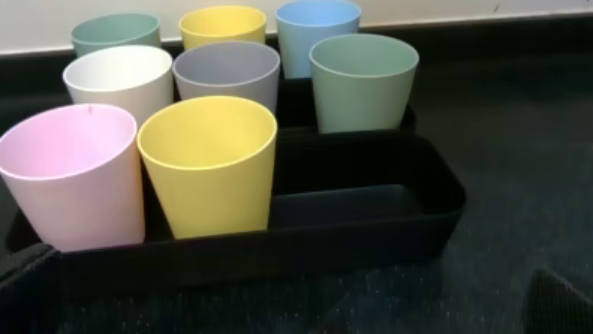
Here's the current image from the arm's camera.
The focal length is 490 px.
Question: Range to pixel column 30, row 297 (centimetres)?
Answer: 9.3 cm.

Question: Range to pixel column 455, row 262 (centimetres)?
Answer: 29.8 cm.

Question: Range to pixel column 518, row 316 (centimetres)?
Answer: 26.8 cm.

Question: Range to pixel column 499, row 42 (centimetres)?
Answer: 50.9 cm.

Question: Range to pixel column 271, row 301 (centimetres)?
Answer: 27.5 cm.

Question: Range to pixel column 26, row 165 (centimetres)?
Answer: 25.7 cm.

